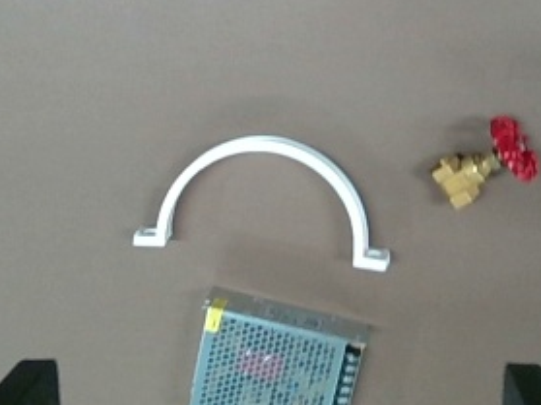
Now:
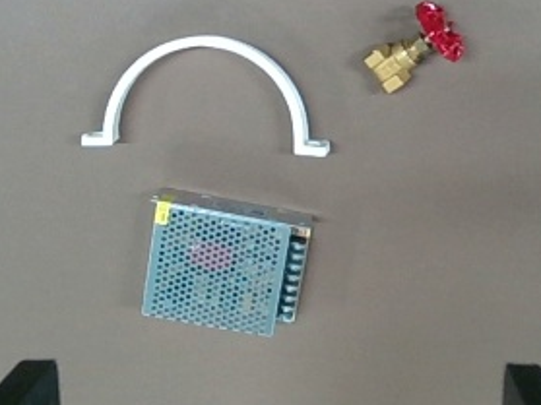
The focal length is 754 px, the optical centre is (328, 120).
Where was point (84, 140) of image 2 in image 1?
[136, 238]
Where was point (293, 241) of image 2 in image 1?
[348, 353]
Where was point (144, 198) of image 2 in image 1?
[195, 300]
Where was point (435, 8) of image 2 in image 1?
[510, 125]
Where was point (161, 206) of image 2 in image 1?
[213, 312]
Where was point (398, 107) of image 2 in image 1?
[464, 222]
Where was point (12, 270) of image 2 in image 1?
[56, 362]
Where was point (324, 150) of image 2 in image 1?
[385, 261]
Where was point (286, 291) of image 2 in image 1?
[337, 403]
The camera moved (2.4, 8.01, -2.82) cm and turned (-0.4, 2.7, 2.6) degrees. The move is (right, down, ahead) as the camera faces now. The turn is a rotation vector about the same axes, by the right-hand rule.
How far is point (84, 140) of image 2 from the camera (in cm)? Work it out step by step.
Match in image 1: (136, 238)
Lens distortion: small
Corrected for the turn = (136, 238) rotated by (0.4, -2.7, -2.6) degrees = (103, 244)
Shift in y = 244 - 140 = 104 px
Pixels from centre = 244 - 120 = 124 px
Depth = (focal length * move down - pixels from centre * move ahead) / shift = (754 * 8.01 - 124 * (-2.82)) / 104 = (6039.54 - (-349.68)) / 104 = 6389.22 / 104 = 61.4 cm
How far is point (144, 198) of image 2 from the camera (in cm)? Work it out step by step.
Match in image 1: (195, 300)
Lens distortion: small
Corrected for the turn = (195, 300) rotated by (0.4, -2.7, -2.6) degrees = (167, 303)
Shift in y = 303 - 198 = 105 px
Pixels from centre = 303 - 120 = 183 px
Depth = (focal length * move down - pixels from centre * move ahead) / shift = (754 * 8.01 - 183 * (-2.82)) / 105 = (6039.54 - (-516.06)) / 105 = 6555.6 / 105 = 62.4 cm
